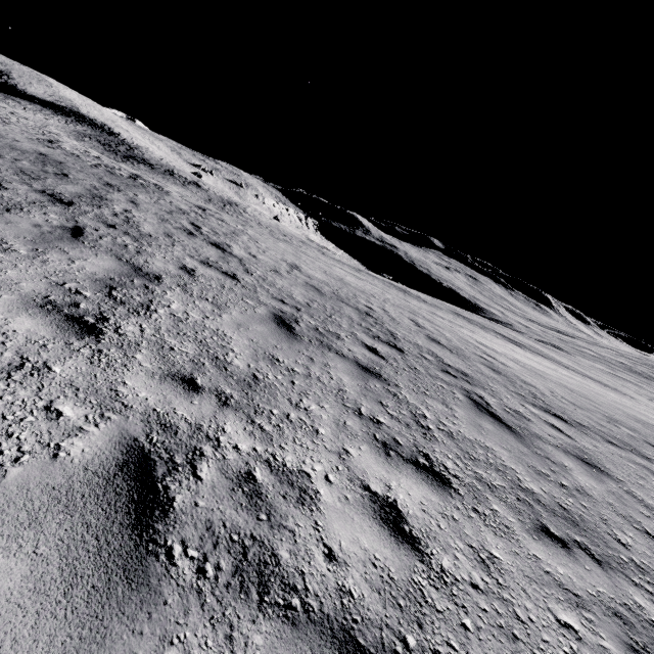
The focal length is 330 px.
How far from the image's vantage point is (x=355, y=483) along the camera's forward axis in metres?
2.96

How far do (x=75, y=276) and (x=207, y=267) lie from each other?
10.1ft

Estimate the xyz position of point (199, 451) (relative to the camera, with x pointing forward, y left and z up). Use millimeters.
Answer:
(2590, 1008, -983)

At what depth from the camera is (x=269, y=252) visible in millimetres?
12406

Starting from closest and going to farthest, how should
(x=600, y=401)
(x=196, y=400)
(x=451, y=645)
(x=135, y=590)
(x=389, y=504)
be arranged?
(x=135, y=590), (x=451, y=645), (x=389, y=504), (x=196, y=400), (x=600, y=401)

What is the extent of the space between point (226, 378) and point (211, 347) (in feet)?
2.22

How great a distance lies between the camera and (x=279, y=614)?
5.78ft

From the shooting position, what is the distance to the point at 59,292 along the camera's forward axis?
3.95 meters

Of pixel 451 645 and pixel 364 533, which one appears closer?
pixel 451 645

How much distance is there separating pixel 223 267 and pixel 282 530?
22.0 feet

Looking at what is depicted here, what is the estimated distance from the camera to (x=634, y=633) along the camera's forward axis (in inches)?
104

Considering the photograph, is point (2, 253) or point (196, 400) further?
point (2, 253)

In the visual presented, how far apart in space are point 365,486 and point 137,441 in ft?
6.36

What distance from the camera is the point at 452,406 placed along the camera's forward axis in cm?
565

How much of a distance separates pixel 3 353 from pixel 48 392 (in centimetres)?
64

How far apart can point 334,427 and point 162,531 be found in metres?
2.04

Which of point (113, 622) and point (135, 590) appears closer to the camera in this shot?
point (113, 622)

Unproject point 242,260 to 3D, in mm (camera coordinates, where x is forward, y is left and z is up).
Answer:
(9406, 2425, 1925)

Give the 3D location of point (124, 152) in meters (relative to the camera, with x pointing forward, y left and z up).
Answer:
(67.62, 41.95, 36.03)

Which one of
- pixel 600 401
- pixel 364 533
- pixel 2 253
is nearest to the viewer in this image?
pixel 364 533

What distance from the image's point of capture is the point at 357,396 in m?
4.55

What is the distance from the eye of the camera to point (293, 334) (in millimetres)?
5746

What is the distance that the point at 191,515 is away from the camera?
2.08 meters
